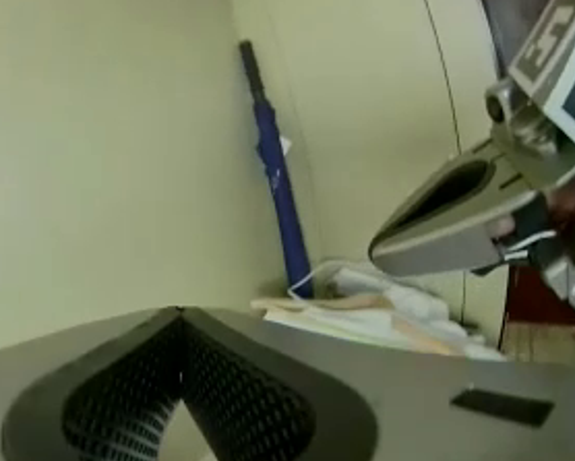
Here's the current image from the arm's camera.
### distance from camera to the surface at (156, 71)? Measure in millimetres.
524 millimetres

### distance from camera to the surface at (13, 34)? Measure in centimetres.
28.4 centimetres

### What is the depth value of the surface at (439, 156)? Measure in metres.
0.688 metres

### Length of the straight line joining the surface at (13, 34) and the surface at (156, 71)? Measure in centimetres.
28.6 centimetres

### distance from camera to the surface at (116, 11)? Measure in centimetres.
43.1 centimetres

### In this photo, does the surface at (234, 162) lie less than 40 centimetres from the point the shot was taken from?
nope

